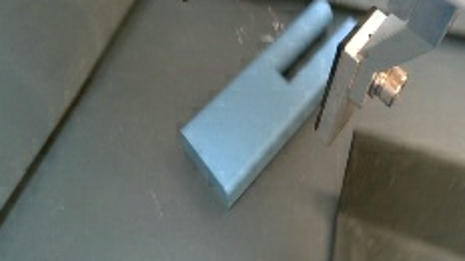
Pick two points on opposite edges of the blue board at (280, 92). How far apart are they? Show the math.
Physical size ~ 16.4 cm
Opposite edges: (203, 170), (353, 20)
Size in the image = sqrt((353 - 203)**2 + (170 - 20)**2) = 212 px
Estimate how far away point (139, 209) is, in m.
0.21
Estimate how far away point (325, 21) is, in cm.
26.4
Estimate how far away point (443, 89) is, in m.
0.24
